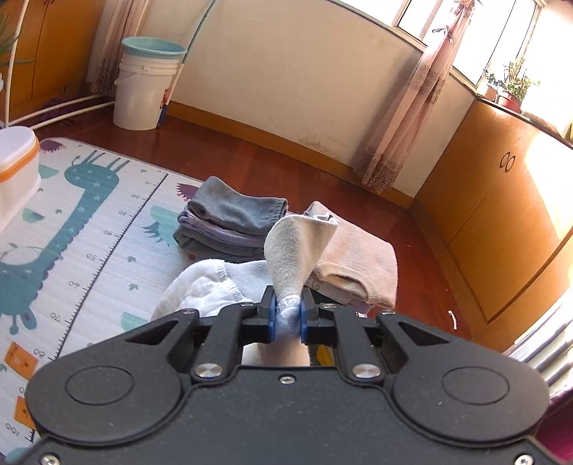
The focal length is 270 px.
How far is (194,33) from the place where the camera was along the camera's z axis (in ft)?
3.706

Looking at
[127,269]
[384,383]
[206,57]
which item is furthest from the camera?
[206,57]

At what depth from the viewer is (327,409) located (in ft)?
0.157

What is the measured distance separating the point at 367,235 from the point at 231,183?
2.251ft

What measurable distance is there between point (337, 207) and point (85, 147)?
4.129 feet

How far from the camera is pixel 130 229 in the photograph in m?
0.692

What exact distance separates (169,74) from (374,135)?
3.932ft

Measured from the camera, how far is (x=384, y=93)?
4.522 feet

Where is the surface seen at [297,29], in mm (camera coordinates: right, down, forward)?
(53, -1115, 1173)

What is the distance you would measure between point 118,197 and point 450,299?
1.515 meters

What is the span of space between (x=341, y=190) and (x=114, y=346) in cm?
156.3

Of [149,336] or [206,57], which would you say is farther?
[206,57]

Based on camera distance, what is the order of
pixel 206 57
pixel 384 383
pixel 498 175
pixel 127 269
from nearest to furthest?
pixel 384 383, pixel 127 269, pixel 498 175, pixel 206 57

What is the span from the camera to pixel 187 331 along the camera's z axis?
7.9cm

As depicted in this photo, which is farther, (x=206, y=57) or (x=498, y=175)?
(x=206, y=57)

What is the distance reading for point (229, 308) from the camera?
99 millimetres

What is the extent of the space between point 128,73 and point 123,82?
0.066 m

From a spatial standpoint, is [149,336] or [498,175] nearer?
[149,336]

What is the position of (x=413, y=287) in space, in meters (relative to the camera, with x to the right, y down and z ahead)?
(0.564, 0.256, 1.084)

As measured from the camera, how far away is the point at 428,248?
4.867 feet

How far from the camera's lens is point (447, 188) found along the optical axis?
57.60 inches

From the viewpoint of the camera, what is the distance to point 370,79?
4.380 ft

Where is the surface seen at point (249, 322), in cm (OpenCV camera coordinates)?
(-1.5, 3.5, 9.8)
